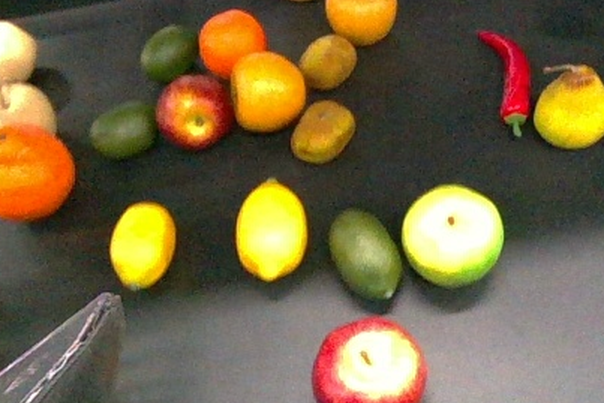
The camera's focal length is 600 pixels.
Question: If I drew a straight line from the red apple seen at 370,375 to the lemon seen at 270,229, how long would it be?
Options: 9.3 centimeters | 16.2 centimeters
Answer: 16.2 centimeters

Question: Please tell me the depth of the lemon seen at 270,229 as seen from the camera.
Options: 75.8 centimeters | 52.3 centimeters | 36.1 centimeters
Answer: 52.3 centimeters

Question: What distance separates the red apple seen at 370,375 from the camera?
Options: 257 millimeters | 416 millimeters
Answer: 416 millimeters

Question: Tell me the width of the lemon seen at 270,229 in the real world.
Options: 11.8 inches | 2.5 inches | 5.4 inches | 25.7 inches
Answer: 2.5 inches

